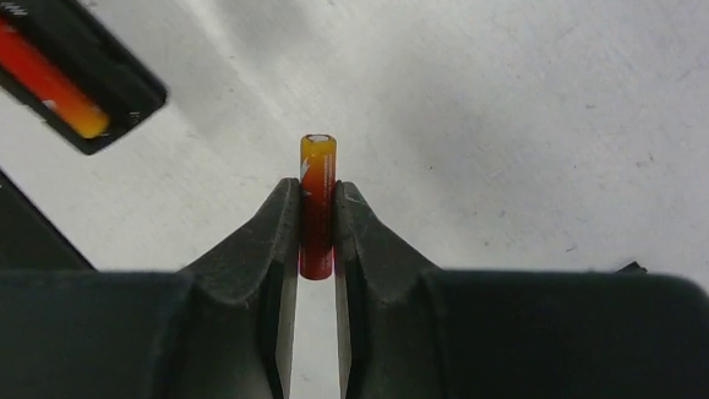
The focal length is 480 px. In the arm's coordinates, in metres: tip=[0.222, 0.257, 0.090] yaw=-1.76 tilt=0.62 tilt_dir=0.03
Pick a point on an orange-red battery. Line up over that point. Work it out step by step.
Orange-red battery: at (318, 147)
Spot straight below the gripper: (316, 191)
Gap right in the image ~ 0.003 m
Gap up in the image ~ 0.018 m
Image right, in the arm's axes = (cos(yaw), sin(yaw)) = (cos(-1.76), sin(-1.76)) = (-0.188, -0.982)
Image up, in the arm's axes = (-sin(yaw), cos(yaw)) = (0.982, -0.188)
Move = gap right * image right + gap up * image up = 0.003 * (-0.188, -0.982) + 0.018 * (0.982, -0.188) = (0.017, -0.006) m
New position = tip + move = (0.222, 0.257) + (0.017, -0.006) = (0.239, 0.251) m
Distance to move = sqrt(0.017**2 + (-0.006)**2) = 0.018 m
Lined up before moving (within 0.02 m)? 0.018 < 0.02, so yes
